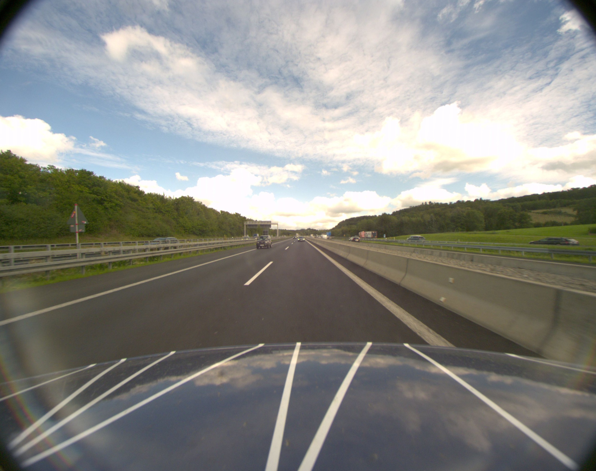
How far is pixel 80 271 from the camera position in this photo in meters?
10.9

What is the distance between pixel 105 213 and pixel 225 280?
36799mm

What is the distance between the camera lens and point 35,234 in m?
23.8

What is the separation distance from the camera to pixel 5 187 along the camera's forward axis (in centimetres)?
2299

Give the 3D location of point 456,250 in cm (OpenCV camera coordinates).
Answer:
(1837, 148, 2450)

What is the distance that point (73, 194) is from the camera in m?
29.0

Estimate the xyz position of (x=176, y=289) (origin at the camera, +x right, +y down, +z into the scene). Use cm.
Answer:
(-401, 168, 687)

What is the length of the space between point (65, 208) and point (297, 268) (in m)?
36.7

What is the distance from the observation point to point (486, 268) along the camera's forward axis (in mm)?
6260

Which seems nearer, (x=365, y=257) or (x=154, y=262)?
(x=365, y=257)

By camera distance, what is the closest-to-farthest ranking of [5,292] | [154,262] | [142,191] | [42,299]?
[42,299] < [5,292] < [154,262] < [142,191]

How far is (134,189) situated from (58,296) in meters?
53.4

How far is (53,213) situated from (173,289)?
108 feet

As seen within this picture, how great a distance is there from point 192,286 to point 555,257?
27022 mm

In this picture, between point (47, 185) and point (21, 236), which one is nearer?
point (21, 236)

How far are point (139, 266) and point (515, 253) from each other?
28507mm

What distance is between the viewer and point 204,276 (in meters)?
9.00

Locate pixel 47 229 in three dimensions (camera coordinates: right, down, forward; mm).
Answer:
(-29992, -942, 24971)

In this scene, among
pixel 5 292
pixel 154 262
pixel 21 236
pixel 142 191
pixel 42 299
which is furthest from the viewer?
pixel 142 191

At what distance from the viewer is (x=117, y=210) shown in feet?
126

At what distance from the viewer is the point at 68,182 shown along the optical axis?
32.2 meters

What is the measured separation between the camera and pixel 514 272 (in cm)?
541

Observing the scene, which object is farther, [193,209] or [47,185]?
[193,209]
